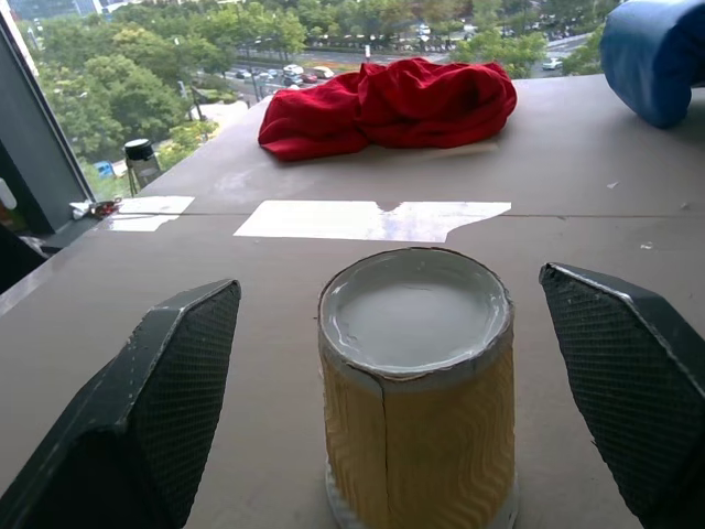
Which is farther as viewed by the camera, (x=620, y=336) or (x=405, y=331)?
(x=405, y=331)

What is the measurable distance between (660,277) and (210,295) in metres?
0.254

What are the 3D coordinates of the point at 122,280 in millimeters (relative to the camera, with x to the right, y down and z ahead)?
(-161, 10, 302)

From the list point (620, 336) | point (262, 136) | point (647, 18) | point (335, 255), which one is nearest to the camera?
point (620, 336)

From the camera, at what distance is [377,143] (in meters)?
0.466

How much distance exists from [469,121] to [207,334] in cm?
41.8

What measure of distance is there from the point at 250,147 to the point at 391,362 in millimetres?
457

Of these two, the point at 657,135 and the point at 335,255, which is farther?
the point at 657,135

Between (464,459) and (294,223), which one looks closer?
(464,459)

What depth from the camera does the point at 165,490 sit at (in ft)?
0.207

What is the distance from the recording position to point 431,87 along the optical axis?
0.435m

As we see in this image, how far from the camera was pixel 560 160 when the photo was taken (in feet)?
1.262

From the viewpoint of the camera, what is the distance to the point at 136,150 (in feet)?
2.879

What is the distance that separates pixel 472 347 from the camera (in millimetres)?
100

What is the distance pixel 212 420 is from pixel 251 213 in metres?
0.305

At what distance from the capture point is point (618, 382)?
72 millimetres

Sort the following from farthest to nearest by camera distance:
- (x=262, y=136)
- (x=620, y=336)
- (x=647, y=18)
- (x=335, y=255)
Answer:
(x=262, y=136), (x=647, y=18), (x=335, y=255), (x=620, y=336)

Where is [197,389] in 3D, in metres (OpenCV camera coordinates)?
(-0.027, 0.021, 0.074)

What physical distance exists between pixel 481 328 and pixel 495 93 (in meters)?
0.402

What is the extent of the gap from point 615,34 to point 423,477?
1.593 feet

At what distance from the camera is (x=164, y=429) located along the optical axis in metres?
0.063

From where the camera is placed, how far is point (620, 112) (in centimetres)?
45.5

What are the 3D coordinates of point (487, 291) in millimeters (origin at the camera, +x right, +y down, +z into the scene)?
(36, 7, 116)
